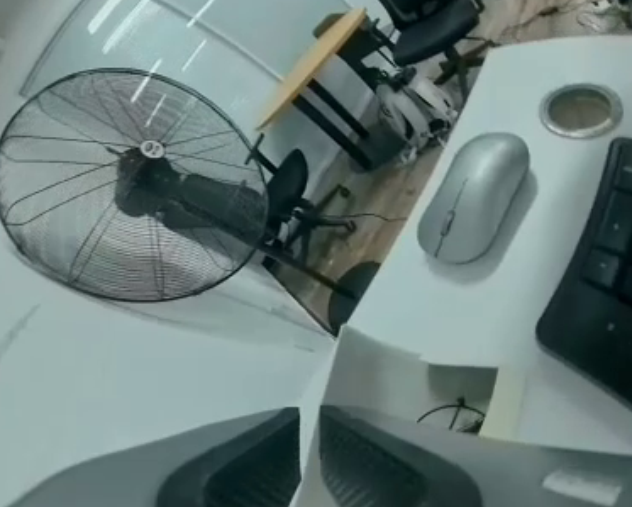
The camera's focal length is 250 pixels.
The distance between the lens and the spot at (146, 397) is 11 inches.
The distance between the camera and the spot at (314, 285) comes out to 61 inches.
From the viewpoint of this photo, the spot at (510, 292) is 5 inches away.
From the viewpoint of this photo, the spot at (366, 317) is 8 inches away.
The camera is separated from the spot at (409, 226) by 9 inches.
